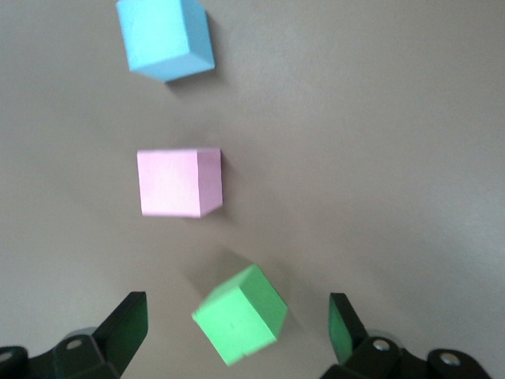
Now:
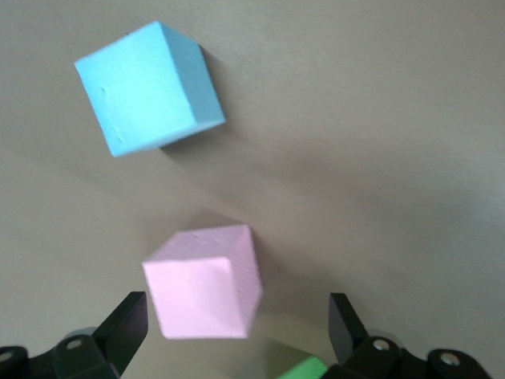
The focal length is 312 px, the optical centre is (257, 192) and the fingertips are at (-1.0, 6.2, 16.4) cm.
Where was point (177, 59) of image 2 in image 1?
[185, 11]
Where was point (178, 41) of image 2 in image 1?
[189, 1]
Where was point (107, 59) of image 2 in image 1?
[138, 3]
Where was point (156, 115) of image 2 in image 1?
[164, 43]
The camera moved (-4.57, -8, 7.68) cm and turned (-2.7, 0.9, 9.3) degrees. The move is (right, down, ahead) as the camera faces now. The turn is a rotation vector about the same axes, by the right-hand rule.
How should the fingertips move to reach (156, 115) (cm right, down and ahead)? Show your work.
Same point in image 1: (164, 43)
Lens distortion: small
Without the rotation = (164, 43) rotated by (2.7, -0.9, -9.3) degrees = (132, 42)
Parallax in y = 42 - 115 = -73 px
Pixels from centre = 42 - 192 = -150 px
Depth = (focal length · move down - pixels from centre · move ahead) / parallax = (312 · (-8) - (-150) · 7.68) / (-73) = (-2496 - (-1152)) / (-73) = -1344 / (-73) = 18.4 cm
Right of the camera = (x - centre x) · depth / focal length = (156 - 257) · 18.4 / 312 = -6.0 cm
Down from the camera = (y - centre y) · depth / focal length = (115 - 192) · 18.4 / 312 = -4.5 cm
From the fingertips = (right, down, depth) - fingertips = (-6.0, -4.5, 18.4) - (-1.0, 6.2, 16.4) = (-5.0, -10.7, 2.0) cm
Between the fingers? no
